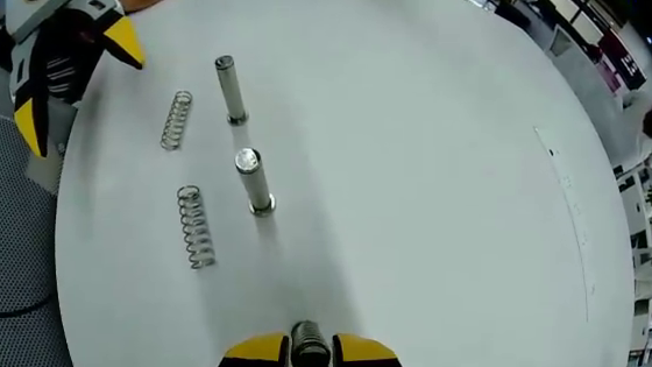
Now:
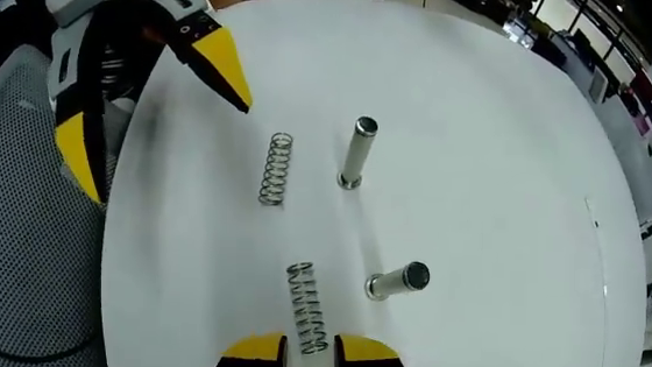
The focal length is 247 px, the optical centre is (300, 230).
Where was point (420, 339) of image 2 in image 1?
[313, 252]
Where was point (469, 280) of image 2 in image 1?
[369, 192]
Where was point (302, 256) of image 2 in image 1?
[194, 184]
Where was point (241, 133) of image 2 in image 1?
[156, 100]
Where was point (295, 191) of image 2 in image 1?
[192, 135]
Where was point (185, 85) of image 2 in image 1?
[120, 73]
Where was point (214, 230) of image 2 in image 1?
[131, 177]
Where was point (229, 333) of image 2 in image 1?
[139, 259]
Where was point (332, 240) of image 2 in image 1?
[219, 167]
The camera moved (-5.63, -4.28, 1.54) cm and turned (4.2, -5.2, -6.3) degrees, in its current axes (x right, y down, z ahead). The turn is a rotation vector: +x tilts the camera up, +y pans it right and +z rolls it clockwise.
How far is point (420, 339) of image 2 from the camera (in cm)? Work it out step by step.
Match in image 1: (313, 252)
Lens distortion: too large to triangulate
Estimated depth ≈ 13.1 cm
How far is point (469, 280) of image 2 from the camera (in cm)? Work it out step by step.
Match in image 1: (369, 192)
Lens distortion: too large to triangulate
Estimated depth ≈ 14.2 cm
